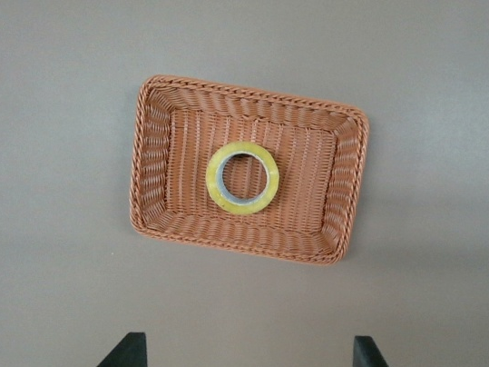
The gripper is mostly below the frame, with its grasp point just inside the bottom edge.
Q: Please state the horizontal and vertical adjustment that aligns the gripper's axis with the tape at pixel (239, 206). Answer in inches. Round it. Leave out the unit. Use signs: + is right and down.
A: [-2, -2]
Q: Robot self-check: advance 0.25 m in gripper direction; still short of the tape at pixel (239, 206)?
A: Yes
